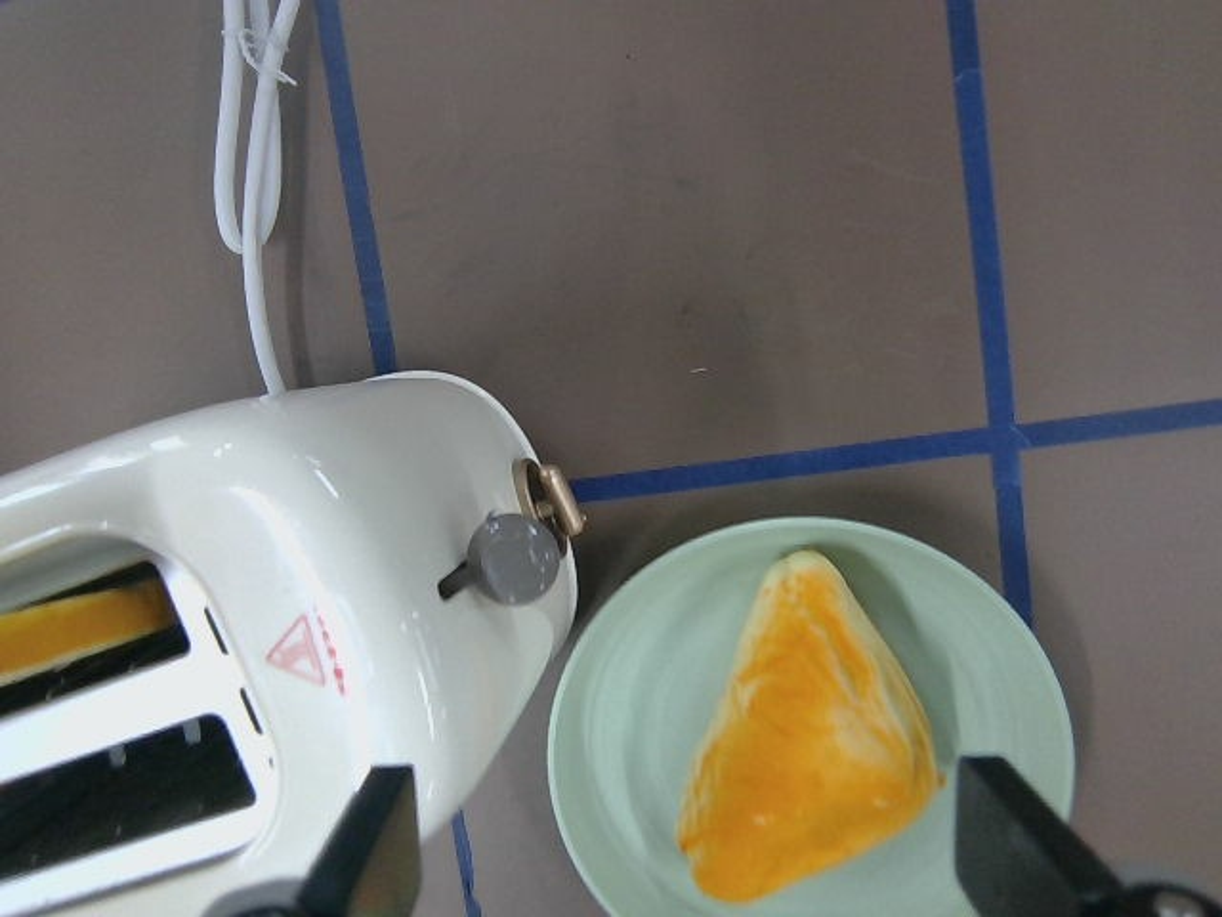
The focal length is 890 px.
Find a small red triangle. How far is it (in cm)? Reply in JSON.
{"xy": [294, 654], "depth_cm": 20.8}
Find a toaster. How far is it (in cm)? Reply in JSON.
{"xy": [260, 755], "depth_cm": 21.8}
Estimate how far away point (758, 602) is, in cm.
33.2
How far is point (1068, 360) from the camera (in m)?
0.332
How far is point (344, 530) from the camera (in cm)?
20.4
